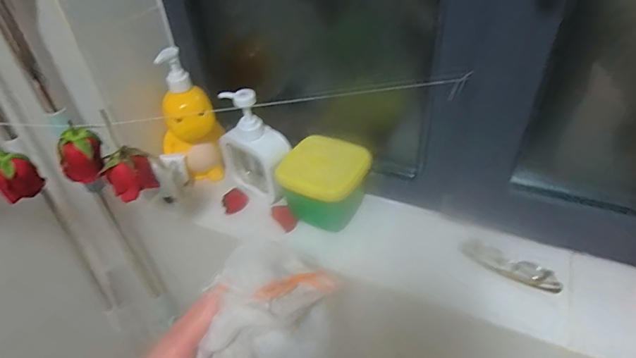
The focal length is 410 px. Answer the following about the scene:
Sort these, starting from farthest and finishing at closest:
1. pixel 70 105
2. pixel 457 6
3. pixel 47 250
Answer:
1. pixel 47 250
2. pixel 70 105
3. pixel 457 6

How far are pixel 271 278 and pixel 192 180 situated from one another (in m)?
0.369

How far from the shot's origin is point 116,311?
3.062ft

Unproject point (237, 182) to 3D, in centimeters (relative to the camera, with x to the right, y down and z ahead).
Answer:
(-12.8, 0.6, 65.4)

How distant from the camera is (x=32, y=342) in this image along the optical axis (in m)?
0.891

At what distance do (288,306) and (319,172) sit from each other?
0.232 m

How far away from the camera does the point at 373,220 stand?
1.975ft

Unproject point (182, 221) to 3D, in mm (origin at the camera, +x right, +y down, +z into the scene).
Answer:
(-218, 68, 659)

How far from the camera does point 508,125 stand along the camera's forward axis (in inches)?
18.16

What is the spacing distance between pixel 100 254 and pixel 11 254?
15.4 cm

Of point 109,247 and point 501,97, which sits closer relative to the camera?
point 501,97

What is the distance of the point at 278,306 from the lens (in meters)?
0.353

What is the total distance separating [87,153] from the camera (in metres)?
0.408

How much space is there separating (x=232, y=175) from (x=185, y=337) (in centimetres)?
34.7

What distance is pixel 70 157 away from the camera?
1.297 ft

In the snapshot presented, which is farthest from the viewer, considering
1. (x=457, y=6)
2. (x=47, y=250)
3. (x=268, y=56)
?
(x=47, y=250)

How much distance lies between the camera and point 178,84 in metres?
0.582

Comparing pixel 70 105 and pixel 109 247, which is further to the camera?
pixel 109 247

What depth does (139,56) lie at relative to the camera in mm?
586

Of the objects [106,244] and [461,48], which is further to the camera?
[106,244]

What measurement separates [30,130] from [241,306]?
0.495 m

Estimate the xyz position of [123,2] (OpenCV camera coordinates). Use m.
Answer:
(-0.259, -0.235, 0.548)

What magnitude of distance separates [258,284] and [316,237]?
0.838ft
